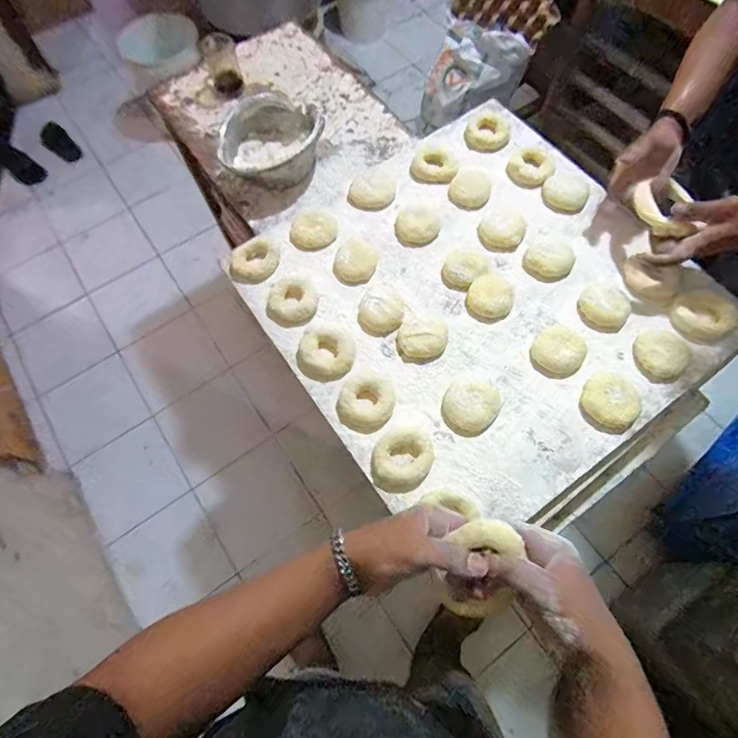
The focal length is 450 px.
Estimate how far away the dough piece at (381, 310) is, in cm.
64.9
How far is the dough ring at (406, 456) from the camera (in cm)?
56.7
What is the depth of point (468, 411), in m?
0.570
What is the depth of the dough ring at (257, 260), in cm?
68.7
